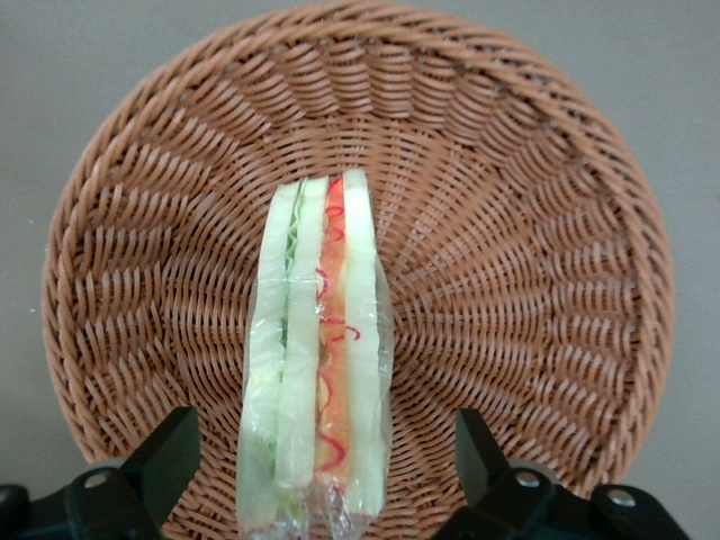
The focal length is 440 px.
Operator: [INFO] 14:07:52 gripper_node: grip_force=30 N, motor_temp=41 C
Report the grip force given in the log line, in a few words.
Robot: 30 N
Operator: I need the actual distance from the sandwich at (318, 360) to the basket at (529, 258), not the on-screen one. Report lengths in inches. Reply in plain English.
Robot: About 5.4 inches, straight-line.
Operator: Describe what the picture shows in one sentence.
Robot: A sandwich in clear plastic lies in a round brown woven basket on a grey surface, with two black gripper fingers at the bottom edge.
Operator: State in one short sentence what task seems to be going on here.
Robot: A gripper seems to be picking up or placing a wrapped sandwich in a basket.
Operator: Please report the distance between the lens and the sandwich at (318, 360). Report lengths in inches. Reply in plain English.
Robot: Close to 6.0 inches.
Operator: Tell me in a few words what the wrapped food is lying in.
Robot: A round woven basket
